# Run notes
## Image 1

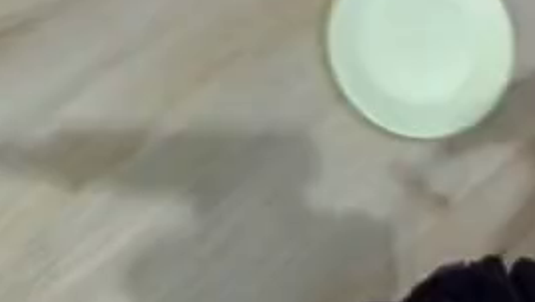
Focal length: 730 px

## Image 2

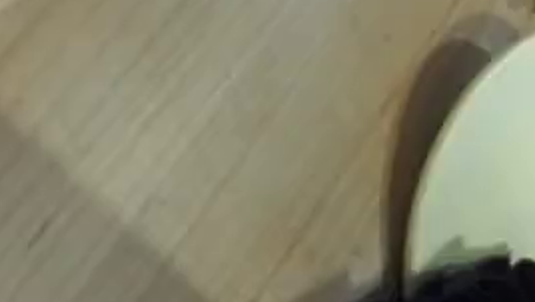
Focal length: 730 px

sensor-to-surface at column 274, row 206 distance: 14.6 centimeters
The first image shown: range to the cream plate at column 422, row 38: 43.7 centimeters
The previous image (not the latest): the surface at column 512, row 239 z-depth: 43.1 centimeters
